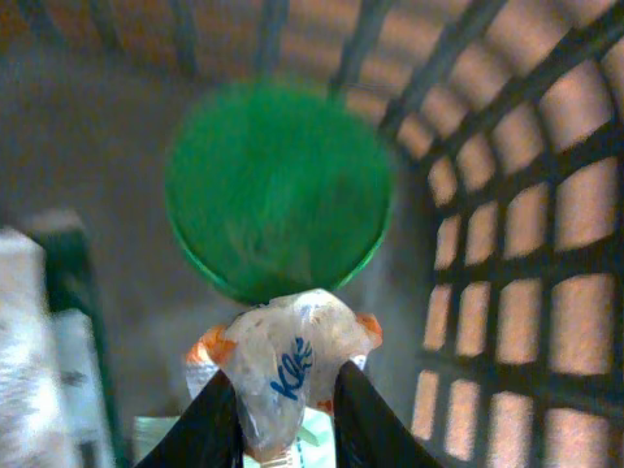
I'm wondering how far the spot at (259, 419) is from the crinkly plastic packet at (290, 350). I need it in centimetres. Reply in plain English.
Going straight from the crinkly plastic packet at (290, 350) to the spot at (259, 419) covers 1.6 centimetres.
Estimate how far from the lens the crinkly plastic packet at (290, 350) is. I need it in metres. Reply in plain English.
The camera is separated from the crinkly plastic packet at (290, 350) by 0.094 metres.
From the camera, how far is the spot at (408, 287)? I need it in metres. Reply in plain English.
The depth of the spot at (408, 287) is 0.191 metres.
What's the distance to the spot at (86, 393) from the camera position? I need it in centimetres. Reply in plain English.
From the viewpoint of this photo, the spot at (86, 393) is 16.1 centimetres away.
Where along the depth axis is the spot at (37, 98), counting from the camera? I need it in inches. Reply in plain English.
The spot at (37, 98) has a depth from the camera of 7.3 inches.
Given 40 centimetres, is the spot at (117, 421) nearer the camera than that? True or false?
true
